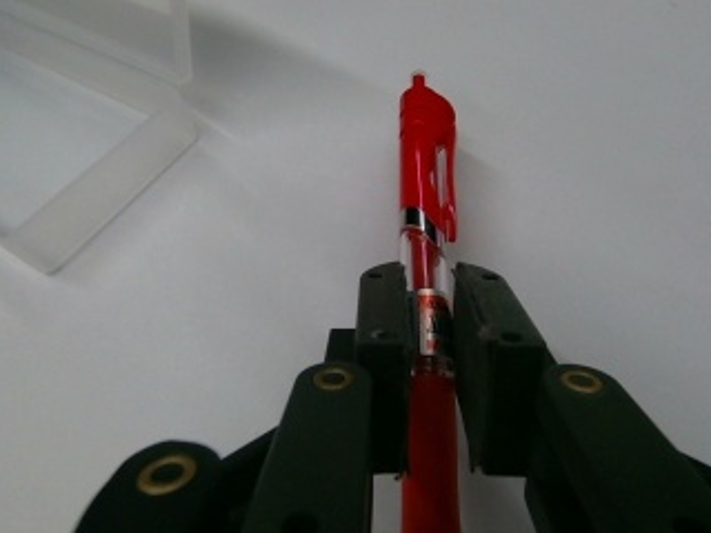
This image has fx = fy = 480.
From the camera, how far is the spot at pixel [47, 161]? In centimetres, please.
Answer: 18.1 centimetres
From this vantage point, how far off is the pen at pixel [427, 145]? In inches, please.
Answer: 4.5 inches
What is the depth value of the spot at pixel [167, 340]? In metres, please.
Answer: 0.137 metres
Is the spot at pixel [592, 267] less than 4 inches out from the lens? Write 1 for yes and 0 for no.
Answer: 0
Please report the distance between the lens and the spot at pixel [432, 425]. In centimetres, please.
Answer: 8.0 centimetres
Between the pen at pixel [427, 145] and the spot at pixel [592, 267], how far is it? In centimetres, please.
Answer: 6.1 centimetres
